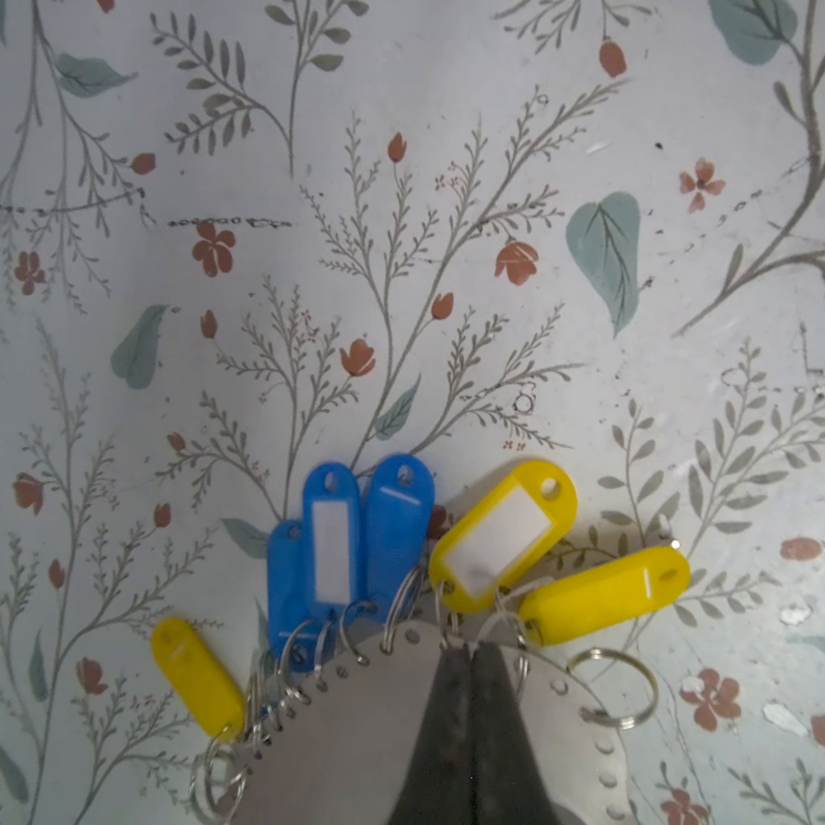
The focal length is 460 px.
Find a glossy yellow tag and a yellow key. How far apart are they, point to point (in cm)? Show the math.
Glossy yellow tag: pixel (636, 585), depth ≈ 12.4 cm
Yellow key: pixel (520, 518), depth ≈ 13.4 cm
Difference in the image plane ≈ 3.3 cm
Depth difference = 13.4 - 12.4 = 1.0 cm
Total distance = √(difference in the image plane² + depth difference²) = √(3.3² + 1.0²) = 3.4 cm
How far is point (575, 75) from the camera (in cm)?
12.2
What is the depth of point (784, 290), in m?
0.117
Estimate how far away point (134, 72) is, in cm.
15.2
